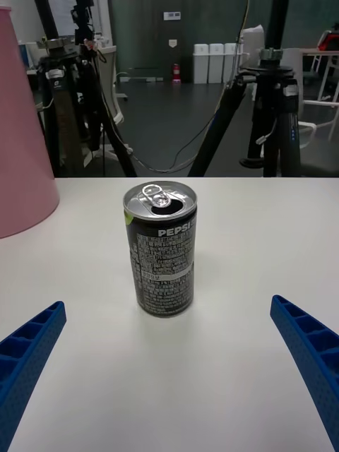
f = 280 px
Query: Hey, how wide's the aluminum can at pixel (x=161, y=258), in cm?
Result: 4.9 cm
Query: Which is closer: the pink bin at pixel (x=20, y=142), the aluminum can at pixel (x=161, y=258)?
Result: The aluminum can
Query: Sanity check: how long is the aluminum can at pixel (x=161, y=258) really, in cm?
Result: 11.4 cm
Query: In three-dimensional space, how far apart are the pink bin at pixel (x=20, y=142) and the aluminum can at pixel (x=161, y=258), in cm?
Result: 21.9 cm
